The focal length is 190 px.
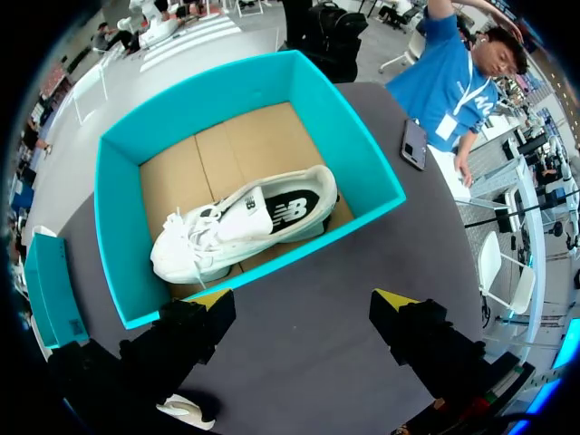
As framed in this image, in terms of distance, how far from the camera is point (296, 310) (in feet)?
0.96

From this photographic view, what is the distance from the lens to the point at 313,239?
31.6 cm

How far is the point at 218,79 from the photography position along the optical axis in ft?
0.71

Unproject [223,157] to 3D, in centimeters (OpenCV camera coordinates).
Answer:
(-14.6, -11.9, 31.2)

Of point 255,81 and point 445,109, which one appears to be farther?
point 445,109

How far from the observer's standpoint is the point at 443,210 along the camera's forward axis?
0.38m

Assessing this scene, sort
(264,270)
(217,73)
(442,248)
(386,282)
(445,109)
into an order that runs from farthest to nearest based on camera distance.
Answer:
(445,109)
(442,248)
(386,282)
(217,73)
(264,270)

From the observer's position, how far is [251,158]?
32.0 centimetres

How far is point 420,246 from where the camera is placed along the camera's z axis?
34.8cm

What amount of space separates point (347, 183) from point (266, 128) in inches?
7.45

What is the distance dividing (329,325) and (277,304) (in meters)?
0.10

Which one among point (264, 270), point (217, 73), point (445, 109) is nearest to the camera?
point (264, 270)

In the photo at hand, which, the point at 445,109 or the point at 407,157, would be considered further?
the point at 445,109

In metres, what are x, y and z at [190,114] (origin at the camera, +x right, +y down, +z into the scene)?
(-0.200, -0.192, 0.256)

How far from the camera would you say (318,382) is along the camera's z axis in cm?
26.9

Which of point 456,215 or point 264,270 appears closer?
point 264,270

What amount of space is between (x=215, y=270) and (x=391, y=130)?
46.9 cm

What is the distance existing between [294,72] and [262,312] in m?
0.42

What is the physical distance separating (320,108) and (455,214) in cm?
42.3

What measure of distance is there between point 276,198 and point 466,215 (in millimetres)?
1864

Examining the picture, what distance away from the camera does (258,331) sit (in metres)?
0.28

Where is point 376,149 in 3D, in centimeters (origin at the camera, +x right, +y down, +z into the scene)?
(8.8, -8.8, 20.7)

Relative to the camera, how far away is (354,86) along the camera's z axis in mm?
409
